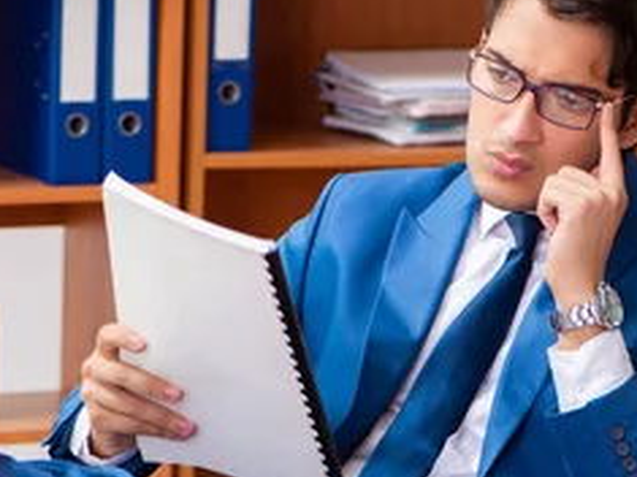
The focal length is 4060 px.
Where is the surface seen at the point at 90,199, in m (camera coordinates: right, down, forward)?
(-0.33, -0.06, 5.95)

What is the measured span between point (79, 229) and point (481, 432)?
6.97 ft

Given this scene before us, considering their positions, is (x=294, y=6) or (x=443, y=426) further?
(x=294, y=6)

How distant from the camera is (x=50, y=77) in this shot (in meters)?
5.86

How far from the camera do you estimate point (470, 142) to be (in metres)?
4.10

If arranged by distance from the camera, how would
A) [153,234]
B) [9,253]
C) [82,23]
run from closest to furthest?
1. [153,234]
2. [82,23]
3. [9,253]

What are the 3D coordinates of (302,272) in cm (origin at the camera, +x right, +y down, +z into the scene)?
(-2, 4, 435)

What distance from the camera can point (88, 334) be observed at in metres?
6.22

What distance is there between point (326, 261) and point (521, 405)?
0.42 m

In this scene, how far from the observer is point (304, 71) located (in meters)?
6.55

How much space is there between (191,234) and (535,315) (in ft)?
1.87

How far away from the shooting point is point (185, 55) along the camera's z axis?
6.05 metres

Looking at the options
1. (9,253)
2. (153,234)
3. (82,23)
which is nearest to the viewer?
(153,234)

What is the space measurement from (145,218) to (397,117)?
8.22 ft

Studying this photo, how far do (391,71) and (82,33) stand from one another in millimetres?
590

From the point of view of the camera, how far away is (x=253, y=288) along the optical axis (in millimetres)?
3602

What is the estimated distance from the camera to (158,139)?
599cm

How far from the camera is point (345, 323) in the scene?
4250 mm

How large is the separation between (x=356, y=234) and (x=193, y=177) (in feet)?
5.69

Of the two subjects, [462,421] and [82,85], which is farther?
[82,85]

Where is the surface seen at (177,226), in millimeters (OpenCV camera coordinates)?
(-126, -11, 3636)

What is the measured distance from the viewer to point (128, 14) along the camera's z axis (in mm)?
5905
